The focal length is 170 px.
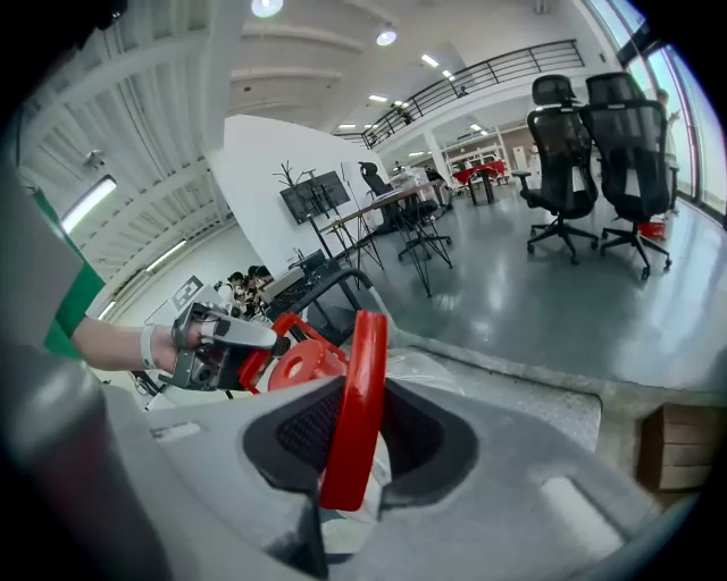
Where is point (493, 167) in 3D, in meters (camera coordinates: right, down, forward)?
(2.167, -2.107, 2.089)

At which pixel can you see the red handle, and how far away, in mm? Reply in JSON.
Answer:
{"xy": [353, 397], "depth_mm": 84}

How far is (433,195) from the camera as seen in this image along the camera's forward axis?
120.44 inches

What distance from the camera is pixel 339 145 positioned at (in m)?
3.191

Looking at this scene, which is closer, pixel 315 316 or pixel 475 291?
pixel 475 291

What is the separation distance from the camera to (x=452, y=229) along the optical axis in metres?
2.206

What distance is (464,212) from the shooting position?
269.4cm

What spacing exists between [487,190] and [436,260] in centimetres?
240.6

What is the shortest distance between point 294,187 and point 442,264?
6.570 ft

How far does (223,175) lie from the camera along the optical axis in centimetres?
148.8

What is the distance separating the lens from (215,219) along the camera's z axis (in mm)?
3343

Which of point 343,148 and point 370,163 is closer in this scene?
point 370,163

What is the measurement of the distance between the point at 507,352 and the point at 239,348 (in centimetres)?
94.1

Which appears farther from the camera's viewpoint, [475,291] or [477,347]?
[475,291]

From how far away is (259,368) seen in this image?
17.8 cm

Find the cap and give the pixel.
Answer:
[302,365]

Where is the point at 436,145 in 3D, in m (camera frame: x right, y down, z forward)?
(2.217, -4.520, 4.087)

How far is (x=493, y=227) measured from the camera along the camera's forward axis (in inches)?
66.89

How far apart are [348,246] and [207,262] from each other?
370.7cm
